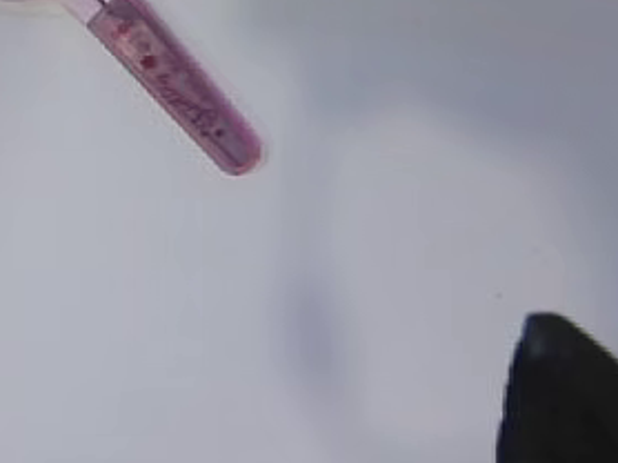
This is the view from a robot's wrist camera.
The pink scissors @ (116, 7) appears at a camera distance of 34 cm.
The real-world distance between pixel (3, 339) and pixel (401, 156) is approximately 14 cm.
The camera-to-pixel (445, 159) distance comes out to 33 cm.
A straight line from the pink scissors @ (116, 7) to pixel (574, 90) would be 14 cm long.
